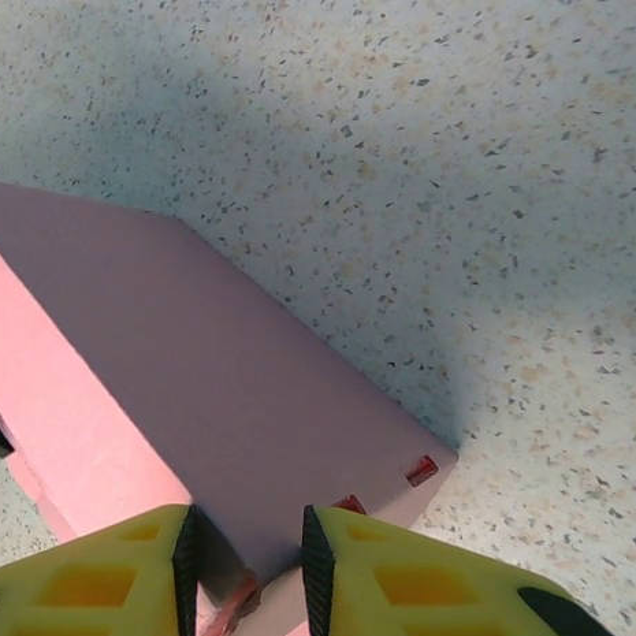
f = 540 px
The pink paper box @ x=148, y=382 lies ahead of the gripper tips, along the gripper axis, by 3.6 centimetres.
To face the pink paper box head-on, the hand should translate 2.4 centimetres to the left and 0.9 centimetres up.
